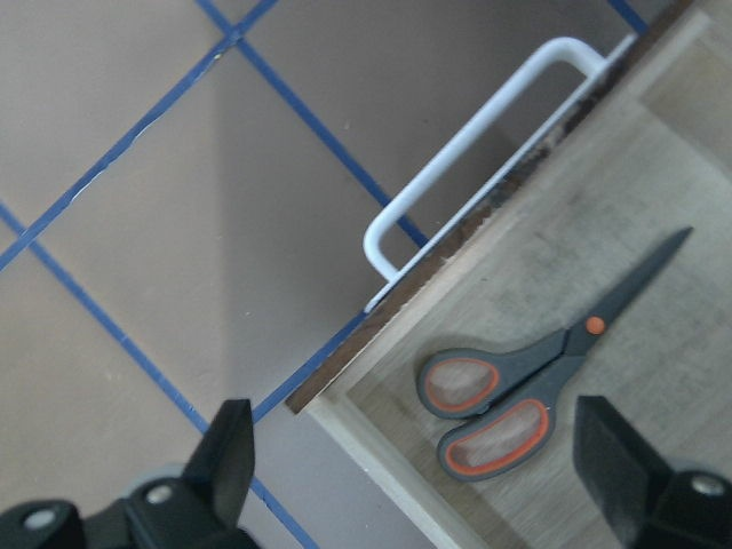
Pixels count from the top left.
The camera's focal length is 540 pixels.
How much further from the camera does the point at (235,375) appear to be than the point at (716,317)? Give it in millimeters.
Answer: Looks like 118mm.
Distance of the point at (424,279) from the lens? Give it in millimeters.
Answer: Somewhere near 249mm.
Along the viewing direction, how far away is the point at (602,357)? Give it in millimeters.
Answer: Around 299mm.
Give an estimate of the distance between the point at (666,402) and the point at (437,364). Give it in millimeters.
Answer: I get 131mm.
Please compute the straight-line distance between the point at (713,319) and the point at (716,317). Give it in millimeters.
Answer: Roughly 2mm in a straight line.
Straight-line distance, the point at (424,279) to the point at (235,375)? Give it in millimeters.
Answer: I'd say 225mm.
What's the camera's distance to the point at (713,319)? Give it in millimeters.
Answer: It's 298mm away.
